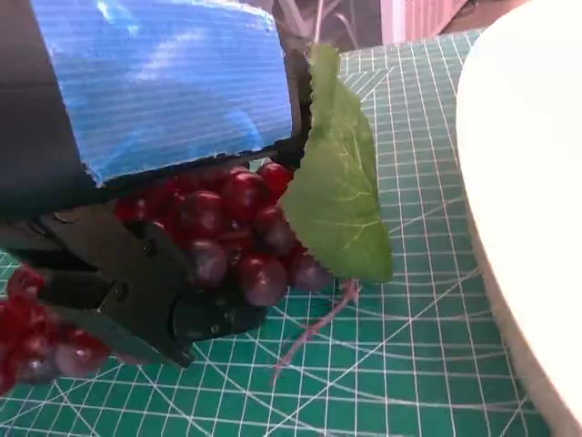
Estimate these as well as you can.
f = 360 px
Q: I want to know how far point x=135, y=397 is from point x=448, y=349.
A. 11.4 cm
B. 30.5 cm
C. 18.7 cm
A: A
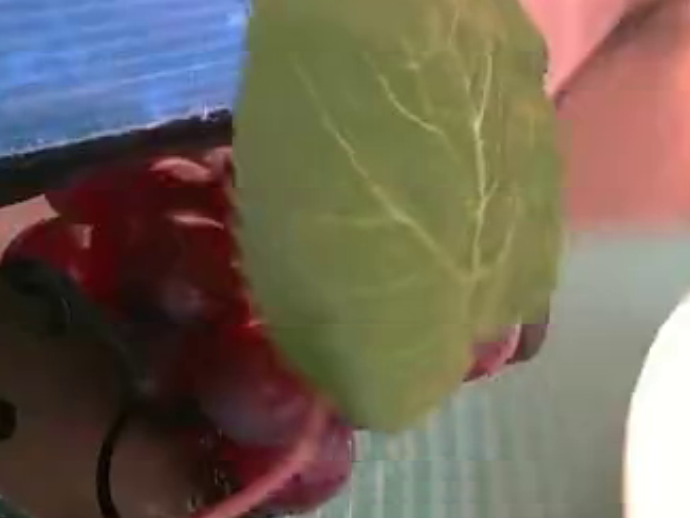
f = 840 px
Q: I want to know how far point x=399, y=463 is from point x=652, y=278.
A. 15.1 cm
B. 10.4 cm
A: A
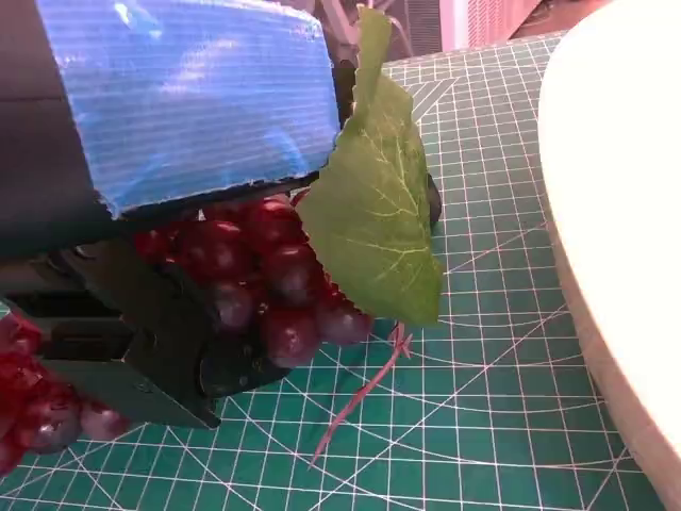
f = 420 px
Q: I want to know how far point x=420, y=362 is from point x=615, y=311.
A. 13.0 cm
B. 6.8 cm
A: B
